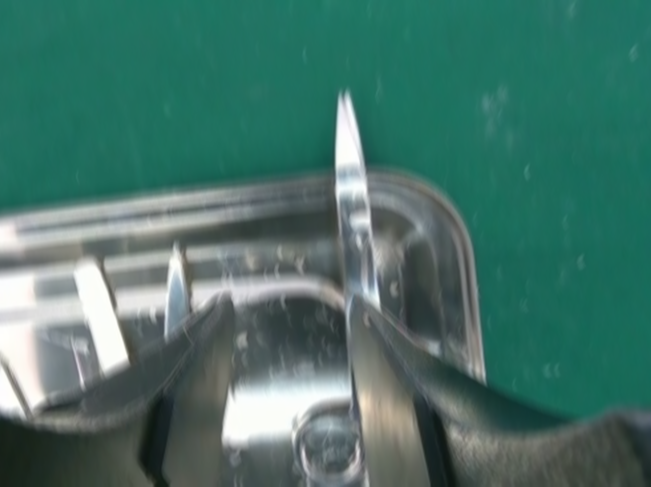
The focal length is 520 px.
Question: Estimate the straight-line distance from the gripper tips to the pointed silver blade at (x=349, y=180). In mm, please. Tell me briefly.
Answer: Around 53 millimeters to the pointed silver blade at (x=349, y=180).

